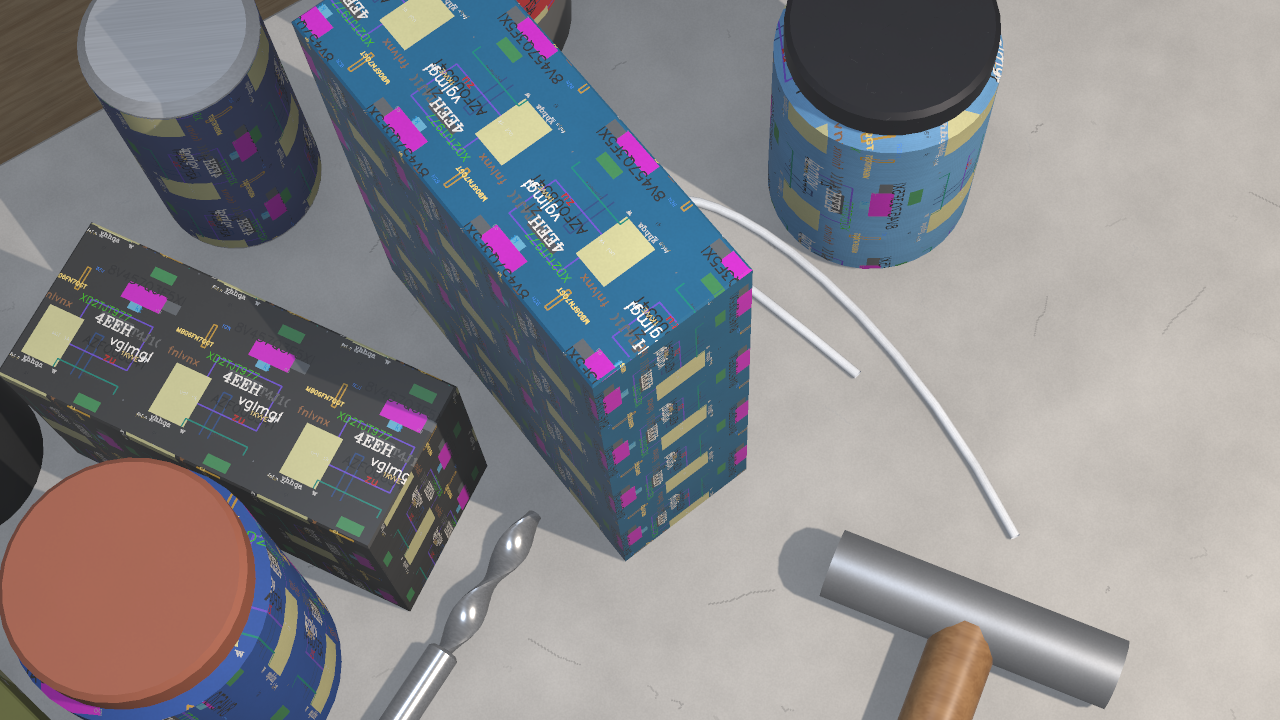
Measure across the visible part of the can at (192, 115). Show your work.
Actual span ~ 6.4 cm
Edge pixels: (126, 144), (286, 75)
Span in the image = sqrt((286 - 126)**2 + (144 - 75)**2) = 174 px
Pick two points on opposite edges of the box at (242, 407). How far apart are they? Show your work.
Actual span ~ 17.1 cm
Edge pixels: (37, 310), (461, 512)
Span in the image = sqrt((461 - 37)**2 + (512 - 310)**2) = 470 px
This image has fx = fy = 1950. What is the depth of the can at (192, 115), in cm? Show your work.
Depth = focal length * actual span / span in the image = 1950 * 6.4 / 174 = 71.7 cm
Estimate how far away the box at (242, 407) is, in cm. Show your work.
Depth = focal length * actual span / span in the image = 1950 * 17.1 / 470 = 70.9 cm
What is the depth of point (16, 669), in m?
0.740
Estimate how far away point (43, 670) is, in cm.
58.9
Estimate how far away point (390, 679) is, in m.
0.732
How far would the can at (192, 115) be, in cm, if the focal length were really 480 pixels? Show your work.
Depth = focal length * actual span / span in the image = 480 * 6.4 / 174 = 17.7 cm
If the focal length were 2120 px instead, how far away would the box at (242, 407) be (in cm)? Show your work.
Depth = focal length * actual span / span in the image = 2120 * 17.1 / 470 = 77.1 cm
